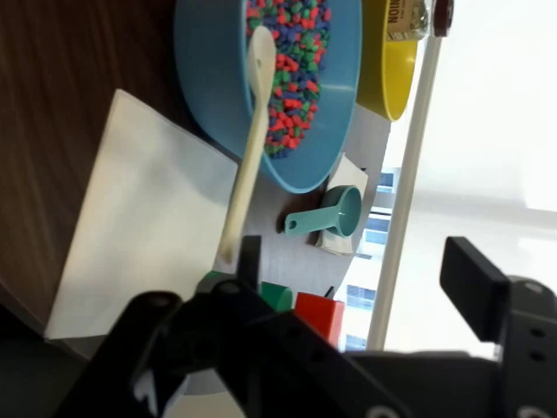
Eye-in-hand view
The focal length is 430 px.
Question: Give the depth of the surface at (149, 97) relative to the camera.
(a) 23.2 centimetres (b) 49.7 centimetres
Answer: a

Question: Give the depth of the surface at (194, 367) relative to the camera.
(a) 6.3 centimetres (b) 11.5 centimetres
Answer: b

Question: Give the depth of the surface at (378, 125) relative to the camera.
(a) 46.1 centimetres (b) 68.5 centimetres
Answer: b

